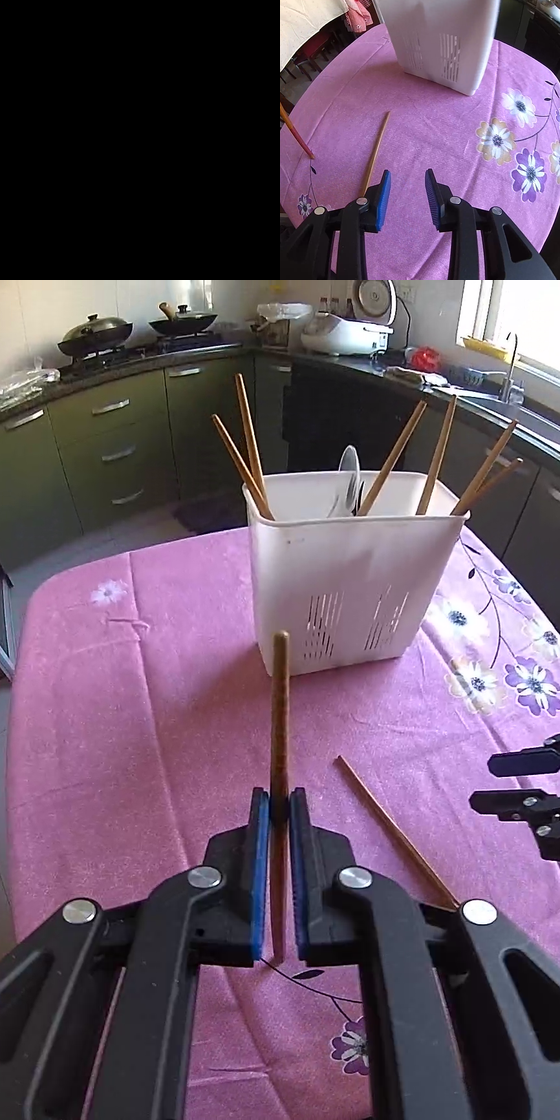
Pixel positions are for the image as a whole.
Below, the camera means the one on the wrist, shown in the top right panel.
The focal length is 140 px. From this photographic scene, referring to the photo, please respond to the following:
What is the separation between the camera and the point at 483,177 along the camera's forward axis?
0.156 metres

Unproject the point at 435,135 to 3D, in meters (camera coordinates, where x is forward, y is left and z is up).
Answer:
(0.182, -0.020, 0.005)

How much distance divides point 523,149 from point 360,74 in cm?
31.8

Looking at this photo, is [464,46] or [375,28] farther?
[375,28]

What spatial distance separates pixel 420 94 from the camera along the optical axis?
0.210 metres

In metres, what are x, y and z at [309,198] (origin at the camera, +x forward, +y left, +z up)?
(0.164, 0.178, -0.097)

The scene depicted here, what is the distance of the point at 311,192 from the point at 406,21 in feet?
0.924

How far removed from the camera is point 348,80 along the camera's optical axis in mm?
246

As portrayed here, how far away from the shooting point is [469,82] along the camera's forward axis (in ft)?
0.557

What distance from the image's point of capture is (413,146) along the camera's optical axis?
180 millimetres

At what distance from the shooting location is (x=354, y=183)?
0.169m

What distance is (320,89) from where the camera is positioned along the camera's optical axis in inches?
9.93

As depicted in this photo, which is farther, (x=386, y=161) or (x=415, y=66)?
(x=415, y=66)

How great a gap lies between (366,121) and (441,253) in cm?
21.2

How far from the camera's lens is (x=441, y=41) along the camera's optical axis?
0.132 meters

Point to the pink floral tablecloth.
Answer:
(430, 131)

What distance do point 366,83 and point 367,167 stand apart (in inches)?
6.06

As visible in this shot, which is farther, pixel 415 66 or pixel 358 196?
pixel 415 66
